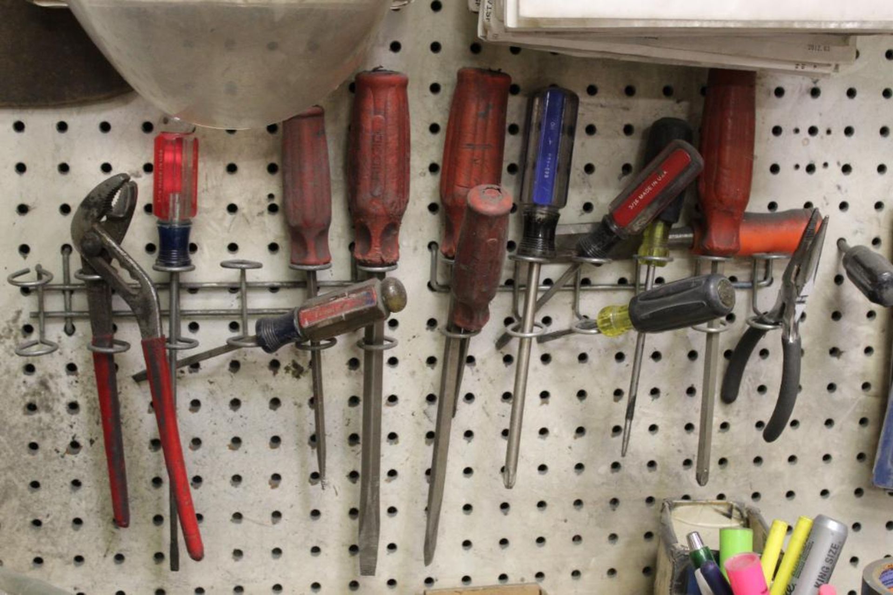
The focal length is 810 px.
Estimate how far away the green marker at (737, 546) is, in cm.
72.6
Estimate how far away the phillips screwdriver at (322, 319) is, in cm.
64.2
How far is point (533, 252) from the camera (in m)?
0.722
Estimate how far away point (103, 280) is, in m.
0.672
